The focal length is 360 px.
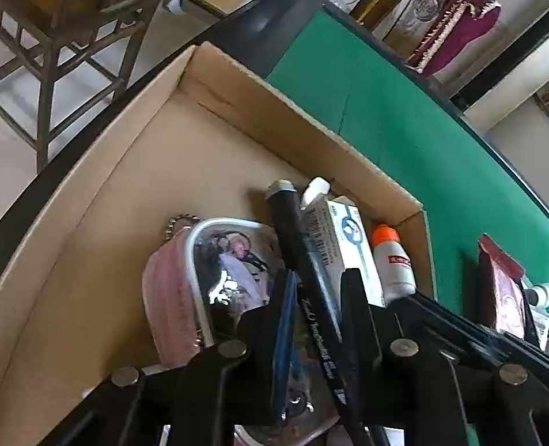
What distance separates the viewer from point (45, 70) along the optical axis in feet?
1.917

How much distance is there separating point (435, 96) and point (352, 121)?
0.318 metres

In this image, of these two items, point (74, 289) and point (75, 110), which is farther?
point (75, 110)

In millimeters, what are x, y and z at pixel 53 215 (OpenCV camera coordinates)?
(-83, 0, 113)

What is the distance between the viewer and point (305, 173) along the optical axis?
0.797 ft

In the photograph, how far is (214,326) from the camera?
0.384ft

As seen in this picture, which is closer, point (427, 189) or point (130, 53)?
point (427, 189)

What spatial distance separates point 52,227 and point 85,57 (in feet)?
2.639

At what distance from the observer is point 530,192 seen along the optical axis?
61.9cm

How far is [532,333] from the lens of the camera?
0.271m

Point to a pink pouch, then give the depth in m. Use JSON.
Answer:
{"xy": [182, 295], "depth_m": 0.119}

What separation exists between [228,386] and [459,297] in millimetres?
287

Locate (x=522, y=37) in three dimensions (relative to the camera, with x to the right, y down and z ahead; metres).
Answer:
(1.311, -0.979, 1.357)

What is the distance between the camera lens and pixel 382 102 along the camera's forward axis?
1.349ft

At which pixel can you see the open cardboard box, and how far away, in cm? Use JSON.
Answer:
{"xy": [118, 203], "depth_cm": 15.8}

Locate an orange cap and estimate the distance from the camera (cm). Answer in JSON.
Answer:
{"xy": [385, 235], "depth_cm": 24.3}

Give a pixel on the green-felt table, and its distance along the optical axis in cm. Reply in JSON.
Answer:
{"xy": [406, 116], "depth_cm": 43.4}

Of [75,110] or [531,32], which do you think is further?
[531,32]

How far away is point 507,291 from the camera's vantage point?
29.6 centimetres

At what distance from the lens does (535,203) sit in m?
0.629

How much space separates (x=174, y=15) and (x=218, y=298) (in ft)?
5.984
